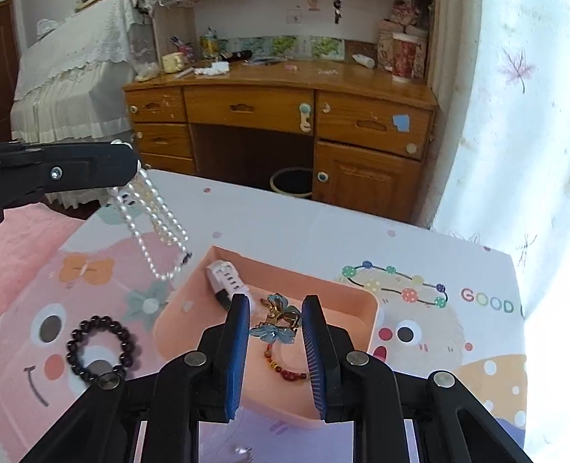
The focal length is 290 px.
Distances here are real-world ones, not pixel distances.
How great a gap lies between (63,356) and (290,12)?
146.2 centimetres

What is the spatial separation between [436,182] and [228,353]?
62.7 centimetres

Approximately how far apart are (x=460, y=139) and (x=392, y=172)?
0.43m

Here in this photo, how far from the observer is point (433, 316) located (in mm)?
284

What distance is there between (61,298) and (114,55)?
4.016 ft

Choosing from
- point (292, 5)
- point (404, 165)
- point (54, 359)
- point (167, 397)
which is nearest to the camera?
point (167, 397)

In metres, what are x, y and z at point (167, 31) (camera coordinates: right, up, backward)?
(-0.564, 0.986, -1.062)

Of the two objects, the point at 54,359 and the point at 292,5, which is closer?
the point at 54,359

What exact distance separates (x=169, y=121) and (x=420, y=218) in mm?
986

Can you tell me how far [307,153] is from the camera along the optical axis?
4.334 feet

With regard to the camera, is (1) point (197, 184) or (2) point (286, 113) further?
(2) point (286, 113)

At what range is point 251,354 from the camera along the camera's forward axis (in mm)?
259

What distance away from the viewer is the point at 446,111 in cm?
60.4

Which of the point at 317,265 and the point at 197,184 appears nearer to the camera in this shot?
the point at 317,265

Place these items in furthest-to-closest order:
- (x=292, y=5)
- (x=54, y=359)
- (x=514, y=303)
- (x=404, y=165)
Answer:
(x=292, y=5) → (x=404, y=165) → (x=514, y=303) → (x=54, y=359)

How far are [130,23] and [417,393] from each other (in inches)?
59.48

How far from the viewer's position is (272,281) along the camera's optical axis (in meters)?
0.30

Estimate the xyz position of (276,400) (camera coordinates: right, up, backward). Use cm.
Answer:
(-0.7, -15.0, -22.4)

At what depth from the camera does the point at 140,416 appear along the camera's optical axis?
0.06 m

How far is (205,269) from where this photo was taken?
0.29 metres

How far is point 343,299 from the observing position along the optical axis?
277 millimetres

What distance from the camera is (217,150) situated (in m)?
1.21

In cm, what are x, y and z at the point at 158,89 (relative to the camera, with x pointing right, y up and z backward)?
(-49.0, 56.0, -94.5)
